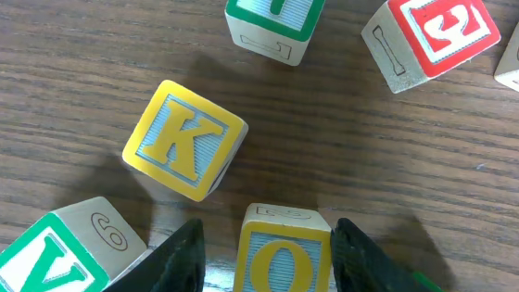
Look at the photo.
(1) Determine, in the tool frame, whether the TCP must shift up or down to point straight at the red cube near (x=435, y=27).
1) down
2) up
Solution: 2
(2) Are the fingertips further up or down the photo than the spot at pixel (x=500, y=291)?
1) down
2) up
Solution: 2
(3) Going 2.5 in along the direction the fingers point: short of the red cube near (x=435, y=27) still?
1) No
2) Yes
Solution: 1
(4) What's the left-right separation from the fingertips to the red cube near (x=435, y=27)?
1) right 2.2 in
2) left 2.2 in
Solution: 1
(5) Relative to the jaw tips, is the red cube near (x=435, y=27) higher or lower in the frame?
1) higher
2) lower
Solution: 1
